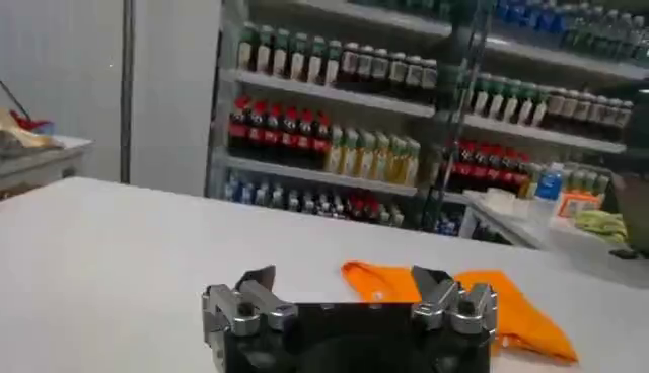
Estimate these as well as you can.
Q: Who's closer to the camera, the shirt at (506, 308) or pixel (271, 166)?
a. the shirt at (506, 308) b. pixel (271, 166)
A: a
